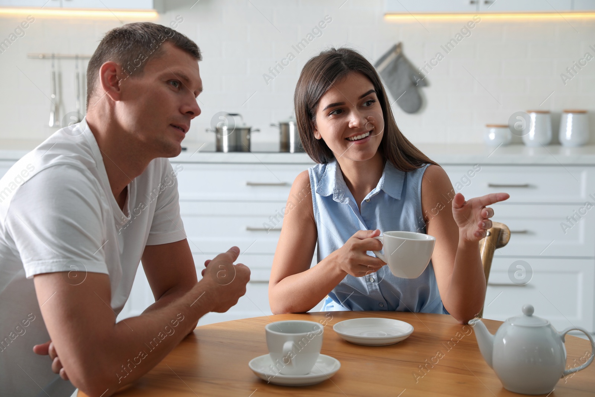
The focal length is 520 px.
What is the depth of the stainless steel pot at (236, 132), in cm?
276.8
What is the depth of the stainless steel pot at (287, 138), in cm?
285.4
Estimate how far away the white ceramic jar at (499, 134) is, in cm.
309.8
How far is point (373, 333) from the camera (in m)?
1.028
